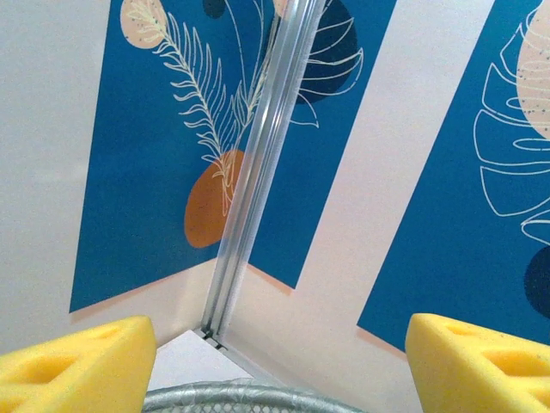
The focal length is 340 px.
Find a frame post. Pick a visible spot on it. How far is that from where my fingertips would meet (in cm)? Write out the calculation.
Where the fingertips would meet: pixel (281, 331), depth ≈ 9.4 cm
Frame post: pixel (258, 172), depth ≈ 54.3 cm
Forward = object depth - fingertip depth = 54.3 - 9.4 = 44.9 cm
Right of the fingertips ≈ -2.9 cm
Down from the fingertips ≈ -8.8 cm
Distance = sqrt(forward^2 + right^2 + down^2) = sqrt(44.9^2 + (-2.9)^2 + (-8.8)^2) = 45.8 cm
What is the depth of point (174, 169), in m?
0.412
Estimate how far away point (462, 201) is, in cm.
42.4
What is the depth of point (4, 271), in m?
0.288
